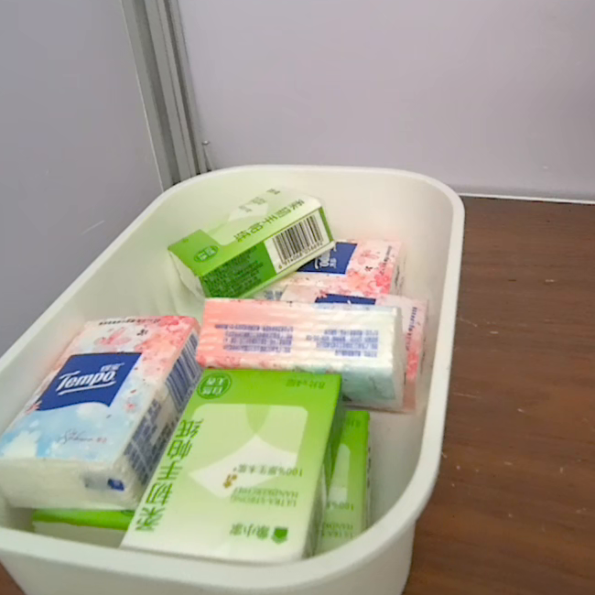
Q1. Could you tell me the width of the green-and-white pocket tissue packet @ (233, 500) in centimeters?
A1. approx. 5.5 cm

